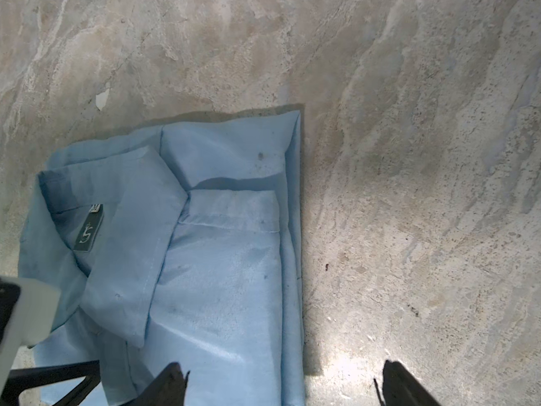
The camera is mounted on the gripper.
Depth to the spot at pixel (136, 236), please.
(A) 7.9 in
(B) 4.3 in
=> A
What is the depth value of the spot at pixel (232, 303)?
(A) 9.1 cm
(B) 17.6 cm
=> B
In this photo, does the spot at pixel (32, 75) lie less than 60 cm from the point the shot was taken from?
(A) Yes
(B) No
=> A
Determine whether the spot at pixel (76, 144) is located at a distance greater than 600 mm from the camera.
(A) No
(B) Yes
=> A
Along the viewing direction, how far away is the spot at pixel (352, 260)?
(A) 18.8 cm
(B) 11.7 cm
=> A
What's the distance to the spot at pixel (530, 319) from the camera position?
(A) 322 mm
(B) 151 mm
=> B
